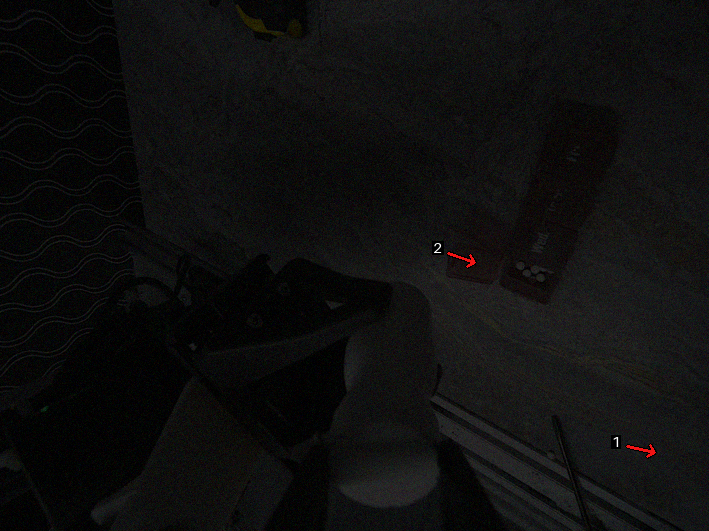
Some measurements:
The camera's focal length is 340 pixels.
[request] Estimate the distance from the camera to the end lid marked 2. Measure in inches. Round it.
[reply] 10 in
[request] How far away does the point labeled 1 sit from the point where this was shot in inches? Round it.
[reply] 9 in
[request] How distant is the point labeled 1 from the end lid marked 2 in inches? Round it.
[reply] 8 in
